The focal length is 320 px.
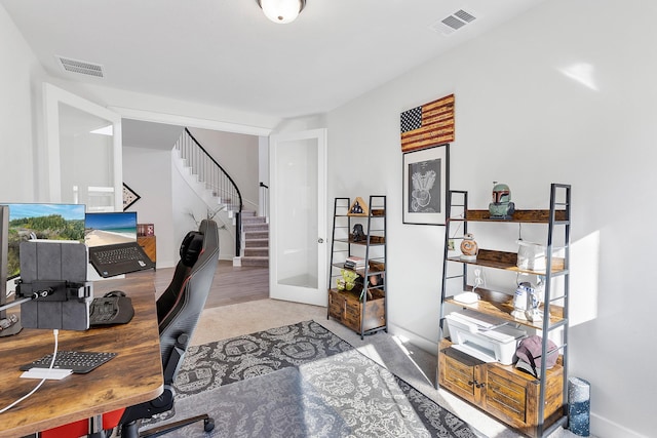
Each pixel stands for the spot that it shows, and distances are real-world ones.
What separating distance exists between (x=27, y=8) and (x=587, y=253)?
3.57 meters

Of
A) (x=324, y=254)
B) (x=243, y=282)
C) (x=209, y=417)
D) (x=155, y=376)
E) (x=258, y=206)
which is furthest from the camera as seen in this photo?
(x=258, y=206)

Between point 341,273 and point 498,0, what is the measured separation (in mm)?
2603

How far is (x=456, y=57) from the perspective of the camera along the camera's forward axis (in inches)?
94.4

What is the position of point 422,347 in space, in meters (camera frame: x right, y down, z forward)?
(0.81, 1.10, 2.75)

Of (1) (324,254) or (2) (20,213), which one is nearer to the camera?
(2) (20,213)

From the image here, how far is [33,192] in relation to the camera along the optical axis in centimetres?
246

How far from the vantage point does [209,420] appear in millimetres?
1756

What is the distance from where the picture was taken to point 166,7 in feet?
6.29

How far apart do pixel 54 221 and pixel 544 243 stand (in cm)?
263

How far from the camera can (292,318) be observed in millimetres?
3510

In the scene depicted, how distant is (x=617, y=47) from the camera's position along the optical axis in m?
1.62

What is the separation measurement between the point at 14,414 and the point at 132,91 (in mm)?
3351

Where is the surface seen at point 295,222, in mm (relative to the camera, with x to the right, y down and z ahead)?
(-437, 40, 4184)

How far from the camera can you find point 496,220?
1.87 metres

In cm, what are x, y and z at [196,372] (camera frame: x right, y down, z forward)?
(-98, 114, 237)

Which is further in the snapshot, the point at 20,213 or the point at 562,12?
the point at 562,12

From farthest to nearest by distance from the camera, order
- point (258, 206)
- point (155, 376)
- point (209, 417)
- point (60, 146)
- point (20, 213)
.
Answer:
point (258, 206) > point (60, 146) > point (209, 417) > point (20, 213) > point (155, 376)

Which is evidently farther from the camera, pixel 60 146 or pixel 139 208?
pixel 139 208

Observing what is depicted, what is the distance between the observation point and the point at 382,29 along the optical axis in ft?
7.06

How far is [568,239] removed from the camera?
5.74 ft

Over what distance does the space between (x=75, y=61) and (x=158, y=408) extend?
2.80 metres

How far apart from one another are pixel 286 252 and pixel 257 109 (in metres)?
1.83
